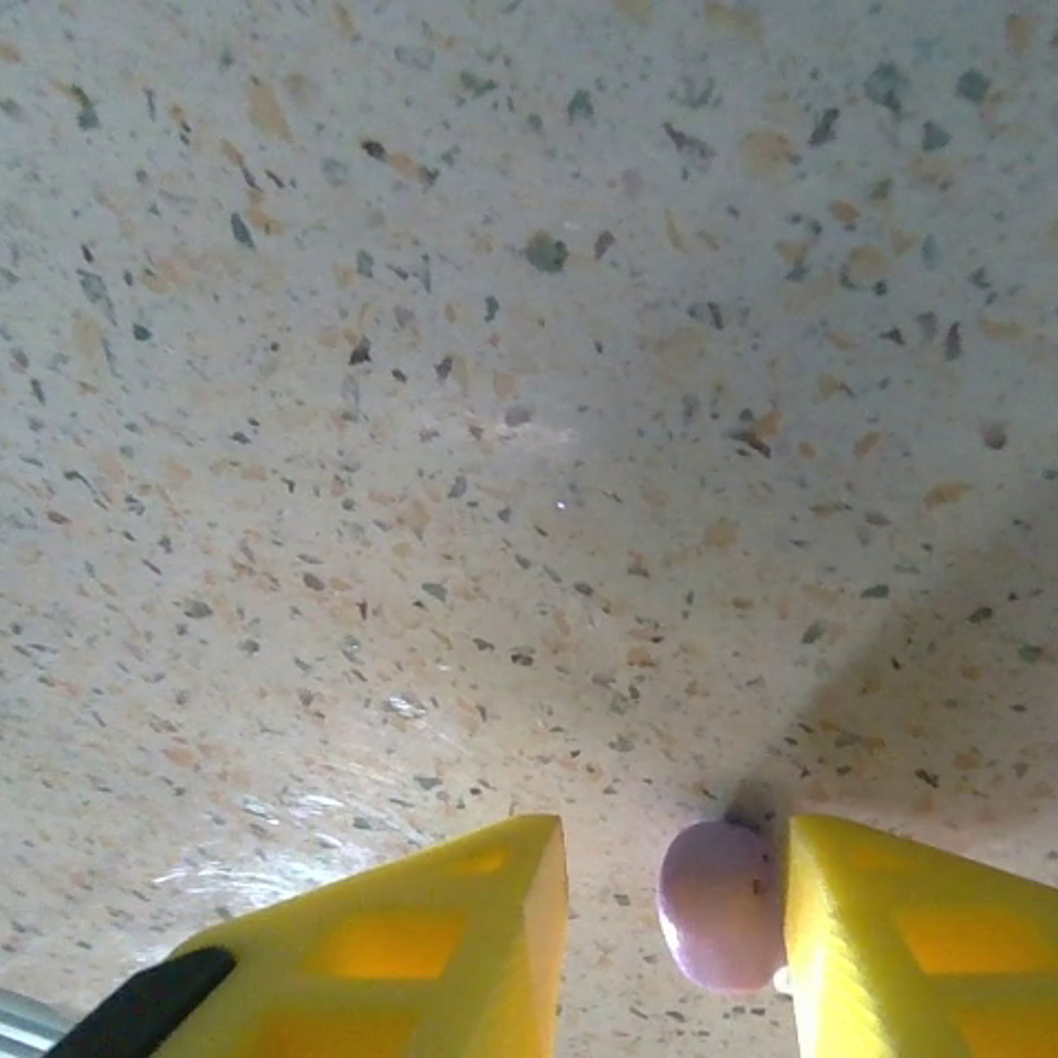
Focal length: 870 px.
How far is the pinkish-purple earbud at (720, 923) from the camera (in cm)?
10.0
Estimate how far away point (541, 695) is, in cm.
10.3
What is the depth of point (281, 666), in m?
0.11
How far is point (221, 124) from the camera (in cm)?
7.6
